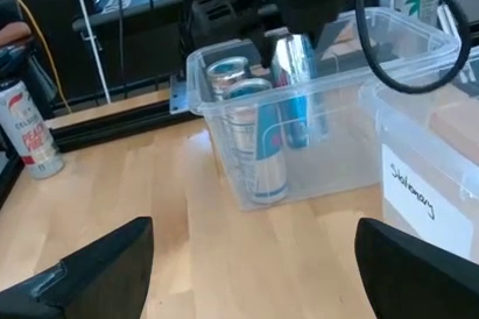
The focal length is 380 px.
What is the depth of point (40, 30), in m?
2.420
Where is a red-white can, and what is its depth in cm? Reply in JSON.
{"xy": [13, 107], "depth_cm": 55.3}
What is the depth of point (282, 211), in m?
0.429
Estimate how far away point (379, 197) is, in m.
0.409
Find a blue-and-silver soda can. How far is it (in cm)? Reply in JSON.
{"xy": [254, 125], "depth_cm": 37.3}
